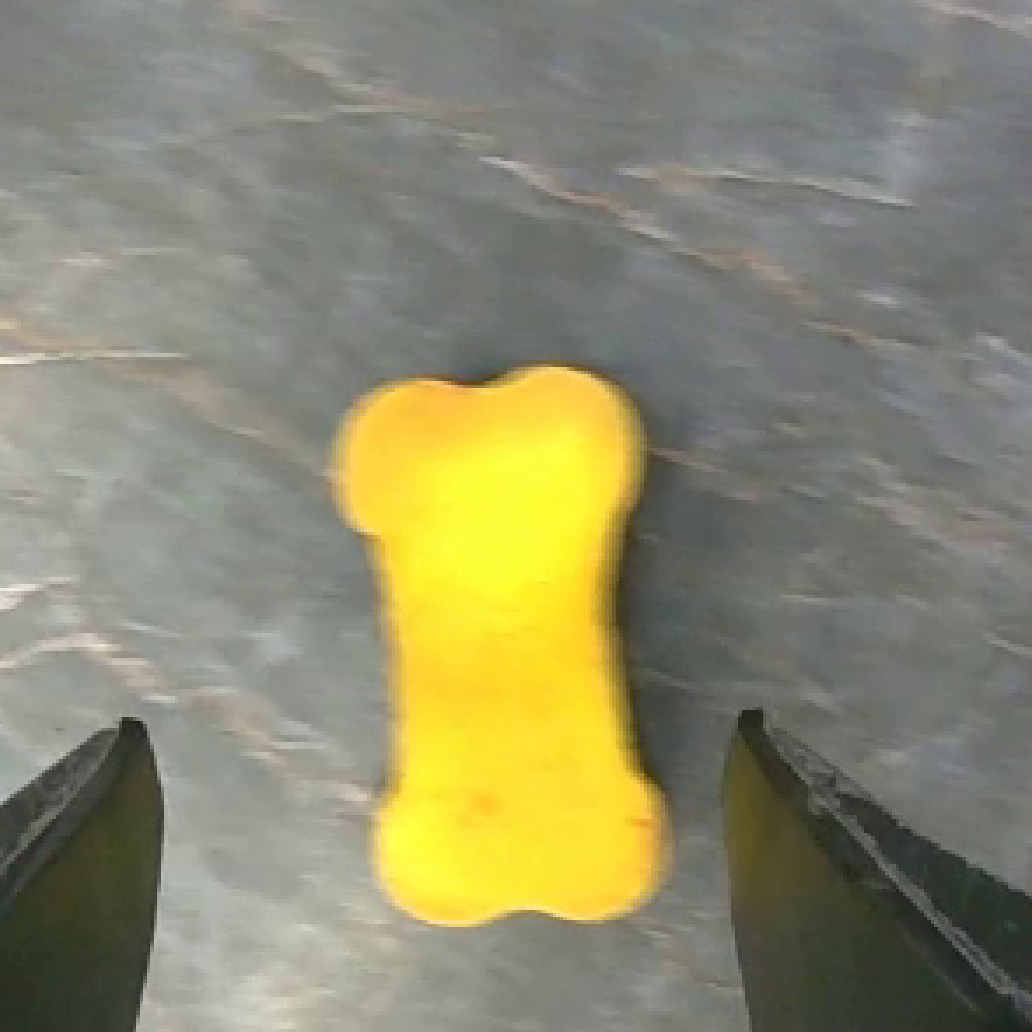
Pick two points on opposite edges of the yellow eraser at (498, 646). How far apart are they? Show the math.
Actual size ≈ 6.9 cm
Edges: (483, 385), (514, 909)
Size in pixels = sqrt((514 - 483)^2 + (909 - 385)^2) = 525 px
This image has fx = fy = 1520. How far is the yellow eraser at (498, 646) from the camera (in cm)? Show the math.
Distance from the camera = focal length * actual size / size in pixels = 1520 * 6.9 / 525 = 20.0 cm
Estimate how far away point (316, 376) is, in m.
0.205
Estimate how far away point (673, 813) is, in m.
0.213
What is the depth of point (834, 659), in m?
0.207
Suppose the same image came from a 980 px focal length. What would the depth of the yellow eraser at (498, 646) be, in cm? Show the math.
Distance from the camera = focal length * actual size / size in pixels = 980 * 6.9 / 525 = 12.9 cm
